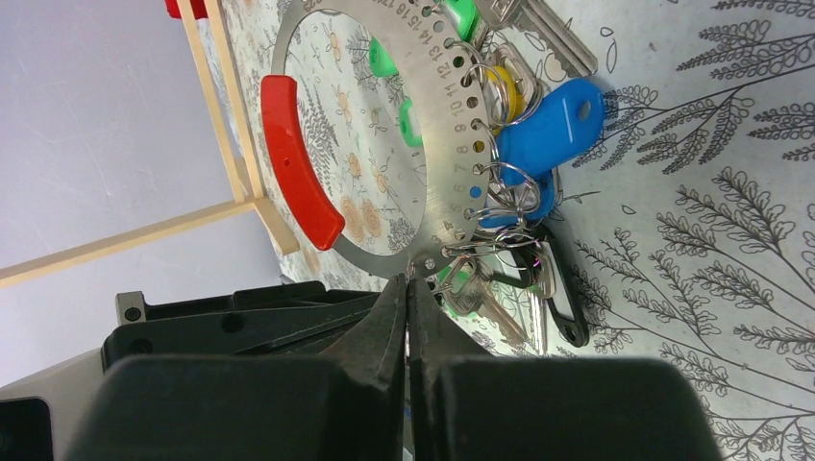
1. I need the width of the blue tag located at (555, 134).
~1.8 cm.
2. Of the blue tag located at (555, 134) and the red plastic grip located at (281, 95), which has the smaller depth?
The blue tag.
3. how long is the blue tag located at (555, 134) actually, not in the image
~3.4 cm.
